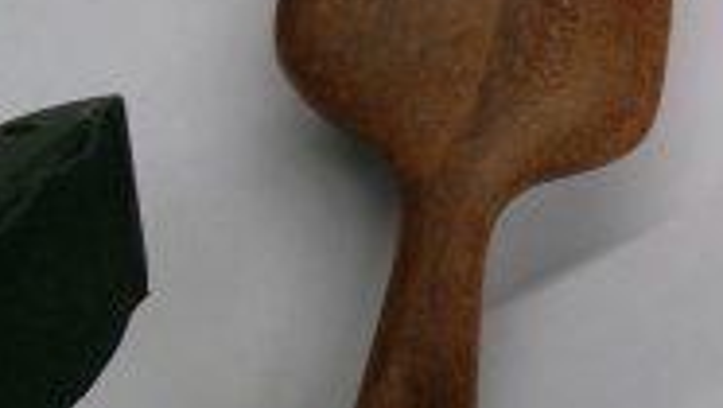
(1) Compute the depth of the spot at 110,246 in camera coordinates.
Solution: 9.0 centimetres.
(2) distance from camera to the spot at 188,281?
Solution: 18.2 centimetres.
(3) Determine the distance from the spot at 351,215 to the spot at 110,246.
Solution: 10.2 centimetres.
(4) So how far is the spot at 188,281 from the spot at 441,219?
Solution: 5.7 centimetres.
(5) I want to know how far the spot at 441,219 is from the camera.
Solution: 15.7 centimetres.
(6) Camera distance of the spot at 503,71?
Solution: 16.0 centimetres.
